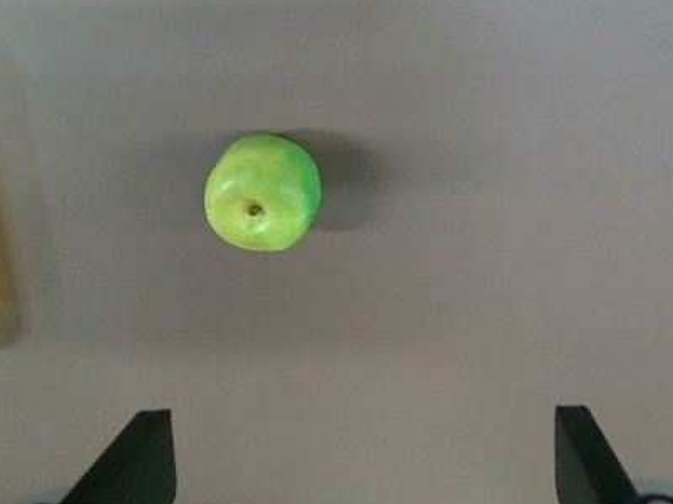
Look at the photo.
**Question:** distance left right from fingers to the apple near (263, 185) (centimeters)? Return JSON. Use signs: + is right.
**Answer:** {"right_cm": -8.1}

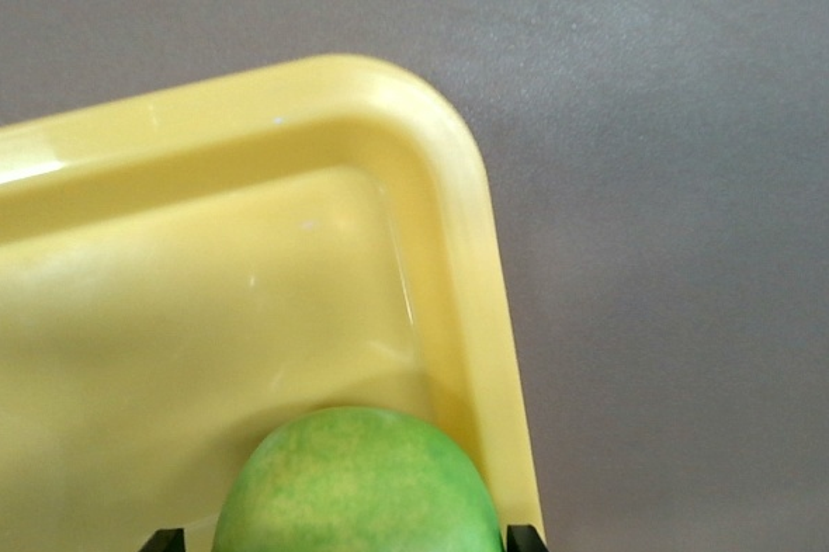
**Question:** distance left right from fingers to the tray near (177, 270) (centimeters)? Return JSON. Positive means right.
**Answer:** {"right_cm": -5.0}

